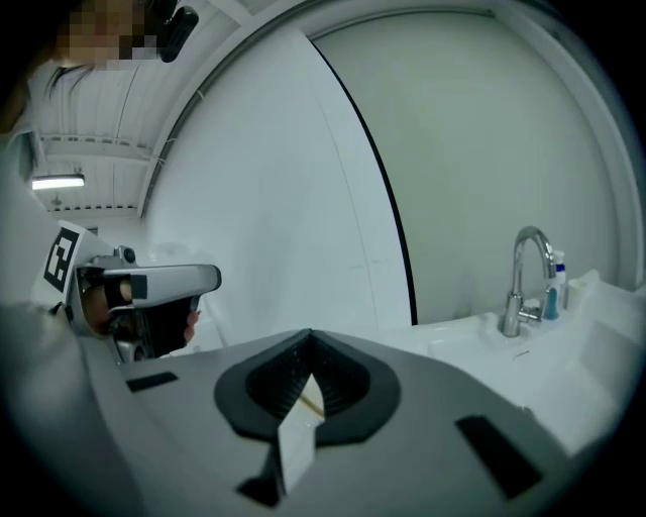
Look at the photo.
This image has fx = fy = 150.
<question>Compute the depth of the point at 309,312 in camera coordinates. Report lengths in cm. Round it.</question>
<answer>Roughly 49 cm.</answer>
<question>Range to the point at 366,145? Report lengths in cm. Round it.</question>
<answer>Roughly 35 cm.</answer>
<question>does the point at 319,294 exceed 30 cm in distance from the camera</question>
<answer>Yes.</answer>
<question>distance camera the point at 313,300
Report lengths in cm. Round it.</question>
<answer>Roughly 48 cm.</answer>
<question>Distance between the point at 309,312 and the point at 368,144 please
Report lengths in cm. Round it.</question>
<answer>Roughly 54 cm.</answer>
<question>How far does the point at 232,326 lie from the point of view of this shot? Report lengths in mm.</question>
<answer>Roughly 707 mm.</answer>
